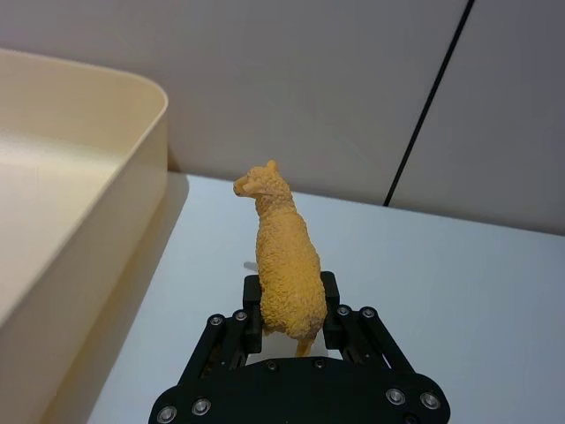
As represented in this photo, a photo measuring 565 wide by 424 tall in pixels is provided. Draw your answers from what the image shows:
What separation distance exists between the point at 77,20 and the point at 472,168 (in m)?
0.344

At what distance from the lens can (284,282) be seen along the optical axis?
6.16 inches

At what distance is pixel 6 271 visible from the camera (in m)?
0.215

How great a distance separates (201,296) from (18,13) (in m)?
0.250

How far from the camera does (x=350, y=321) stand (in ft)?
0.486

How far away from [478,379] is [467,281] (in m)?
0.083

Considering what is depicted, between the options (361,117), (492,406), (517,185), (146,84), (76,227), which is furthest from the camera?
(517,185)

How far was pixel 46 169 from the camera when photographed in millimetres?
285

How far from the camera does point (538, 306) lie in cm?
27.1

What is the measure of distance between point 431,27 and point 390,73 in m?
0.039

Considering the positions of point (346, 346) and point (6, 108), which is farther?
point (6, 108)

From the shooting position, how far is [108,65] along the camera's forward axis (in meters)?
0.274

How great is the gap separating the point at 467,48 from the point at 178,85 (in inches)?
8.67

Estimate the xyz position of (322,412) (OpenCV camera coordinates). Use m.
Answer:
(0.011, 0.057, 0.098)

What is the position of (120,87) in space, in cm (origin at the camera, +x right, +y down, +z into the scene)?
(-12.5, -9.6, 26.4)

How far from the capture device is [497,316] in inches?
10.13

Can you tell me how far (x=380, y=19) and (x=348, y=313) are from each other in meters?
0.203

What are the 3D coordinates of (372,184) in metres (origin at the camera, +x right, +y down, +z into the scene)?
(0.083, -0.026, 0.328)

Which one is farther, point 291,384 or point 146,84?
point 146,84

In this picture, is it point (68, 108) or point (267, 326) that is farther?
point (68, 108)

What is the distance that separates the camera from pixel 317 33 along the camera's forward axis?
24.9 cm

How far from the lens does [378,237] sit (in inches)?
11.68

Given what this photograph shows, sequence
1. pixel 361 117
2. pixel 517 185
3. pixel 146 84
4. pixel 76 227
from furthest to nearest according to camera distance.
pixel 517 185, pixel 361 117, pixel 146 84, pixel 76 227
